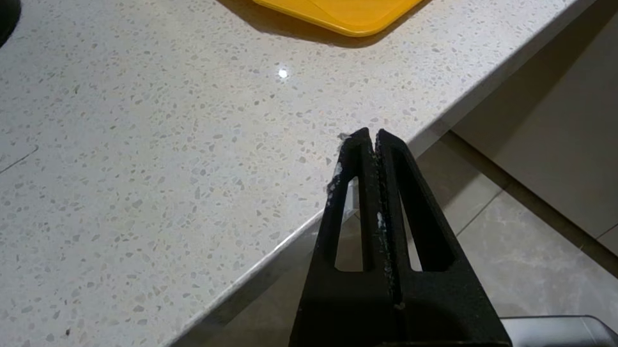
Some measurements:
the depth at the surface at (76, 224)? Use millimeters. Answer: Roughly 235 mm from the viewpoint.
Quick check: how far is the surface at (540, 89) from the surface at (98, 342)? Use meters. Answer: Straight line: 0.868 m.
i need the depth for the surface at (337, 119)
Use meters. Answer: I'd say 0.260 m.
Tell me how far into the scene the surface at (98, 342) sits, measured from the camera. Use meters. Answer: Somewhere near 0.204 m.
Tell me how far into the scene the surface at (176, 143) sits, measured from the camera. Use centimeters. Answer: I'd estimate 25.8 cm.
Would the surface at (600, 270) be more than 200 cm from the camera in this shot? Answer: Nope
